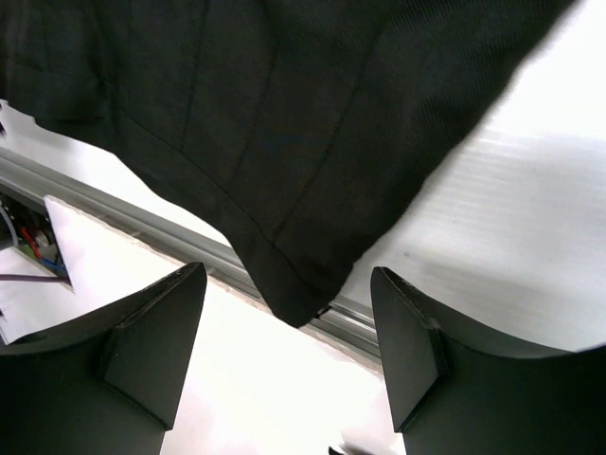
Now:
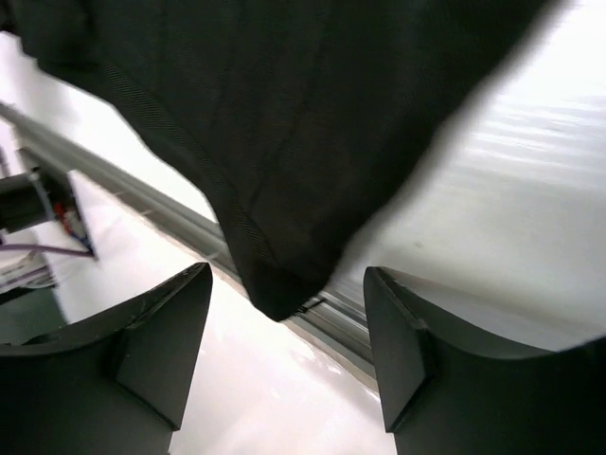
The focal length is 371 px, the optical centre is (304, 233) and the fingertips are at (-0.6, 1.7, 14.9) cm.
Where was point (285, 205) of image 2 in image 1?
[307, 235]
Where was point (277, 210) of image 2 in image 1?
[300, 239]
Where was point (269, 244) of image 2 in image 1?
[291, 265]
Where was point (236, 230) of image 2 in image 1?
[258, 257]
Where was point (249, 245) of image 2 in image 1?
[272, 269]
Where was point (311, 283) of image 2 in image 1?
[328, 293]
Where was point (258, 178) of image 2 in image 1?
[283, 215]
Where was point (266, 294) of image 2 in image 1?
[287, 306]
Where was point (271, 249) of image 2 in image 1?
[292, 269]
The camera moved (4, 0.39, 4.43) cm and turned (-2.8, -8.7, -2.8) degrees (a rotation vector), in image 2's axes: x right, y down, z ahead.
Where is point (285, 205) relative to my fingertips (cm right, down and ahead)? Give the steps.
In image 1: (307, 235)
Lens distortion: small
Corrected for the turn = (307, 235) rotated by (2.8, 8.7, 2.8) degrees = (364, 218)
Shift in x = 364 - 285 = 79 px
Pixels from centre = 364 - 304 = 60 px
Depth = (focal length × move right - pixels from centre × move ahead) / shift = (371 × 4 - 60 × 4.43) / 79 = (1484 - 265.8) / 79 = 1218.2 / 79 = 15.4 cm
Right of the camera = (x - centre x) × depth / focal length = (285 - 304) × 15.4 / 371 = -0.8 cm
Down from the camera = (y - centre y) × depth / focal length = (205 - 233) × 15.4 / 371 = -1.2 cm
Offset = (right, down, depth) - fingertips = (-0.8, -1.2, 15.4) - (-0.6, 1.7, 14.9) = (-0.2, -2.9, 0.5) cm
Between the fingers? no
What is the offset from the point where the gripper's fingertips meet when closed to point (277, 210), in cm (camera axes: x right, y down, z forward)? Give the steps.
In image 1: (300, 239)
Lens distortion: small
Corrected for the turn = (300, 239) rotated by (2.8, 8.7, 2.8) degrees = (357, 222)
Shift in x = 357 - 277 = 80 px
Pixels from centre = 357 - 304 = 53 px
Depth = (focal length × move right - pixels from centre × move ahead) / shift = (371 × 4 - 53 × 4.43) / 80 = (1484 - 234.79) / 80 = 1249.21 / 80 = 15.6 cm
Right of the camera = (x - centre x) × depth / focal length = (277 - 304) × 15.6 / 371 = -1.1 cm
Down from the camera = (y - centre y) × depth / focal length = (210 - 233) × 15.6 / 371 = -1.0 cm
Offset = (right, down, depth) - fingertips = (-1.1, -1.0, 15.6) - (-0.6, 1.7, 14.9) = (-0.5, -2.7, 0.7) cm
Between the fingers? no
